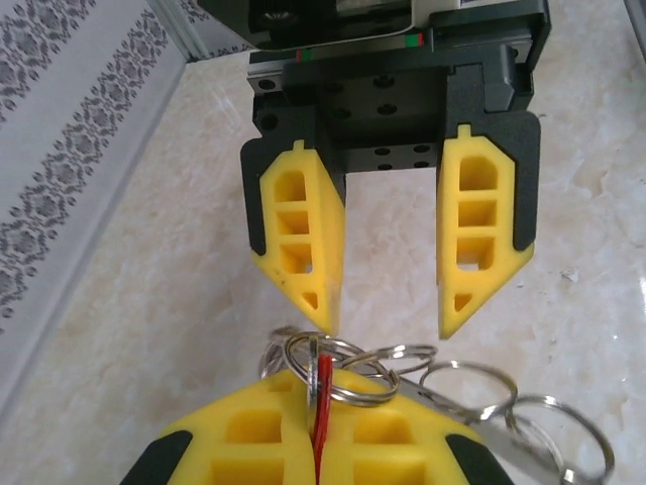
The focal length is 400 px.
Q: Camera-to-red key at pixel (322, 404) range, in millimeters? Roughly is fine.
A: around 68 mm
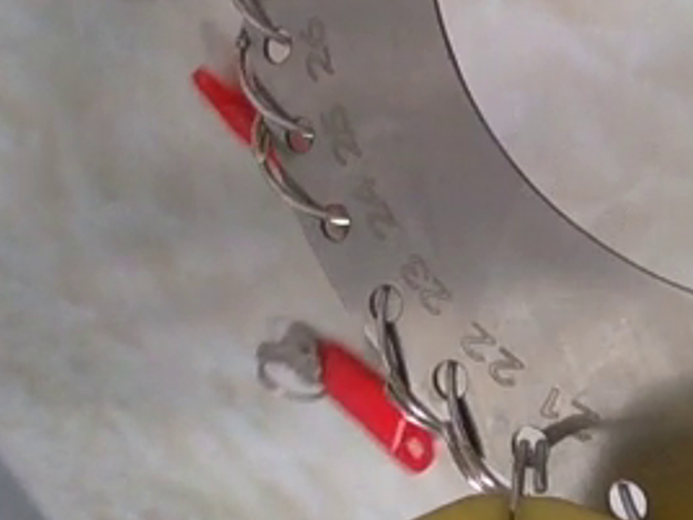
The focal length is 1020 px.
Q: Camera-to-pixel (146, 316) range, in millimeters? Roughly is fine.
A: around 388 mm
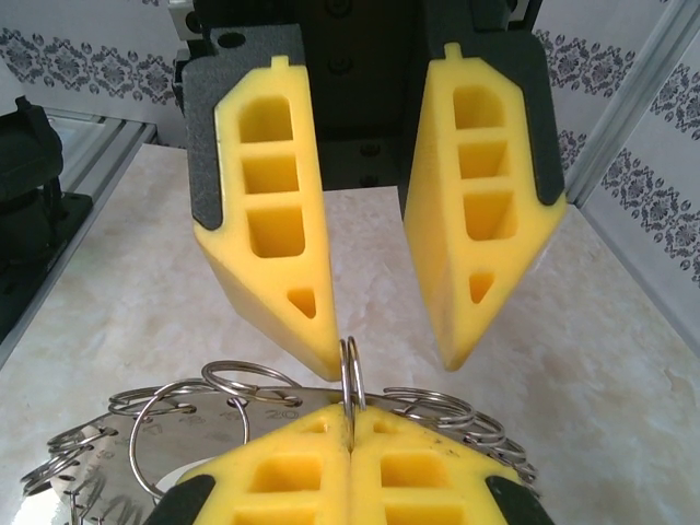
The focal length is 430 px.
Q: Camera-to-pixel (128, 340) range, in millimeters? Roughly is fine.
A: around 371 mm
